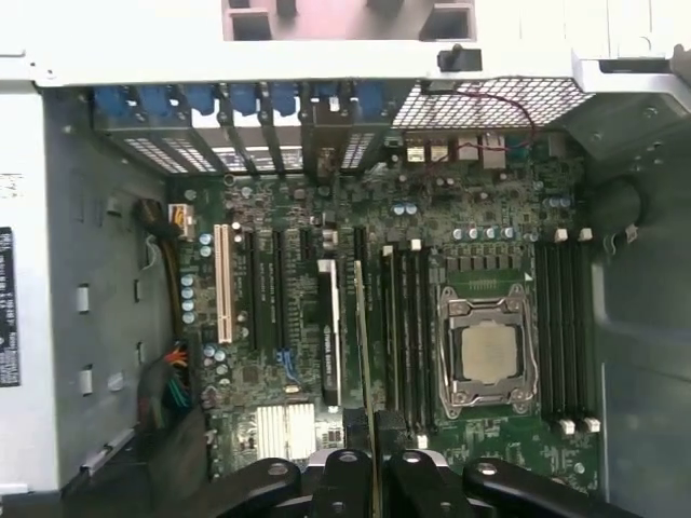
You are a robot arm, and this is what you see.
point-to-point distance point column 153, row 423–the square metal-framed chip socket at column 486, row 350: 23.6 cm
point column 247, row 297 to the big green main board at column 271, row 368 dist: 5.7 cm
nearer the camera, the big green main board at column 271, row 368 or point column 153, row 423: point column 153, row 423
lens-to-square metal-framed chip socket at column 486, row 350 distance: 32.8 cm
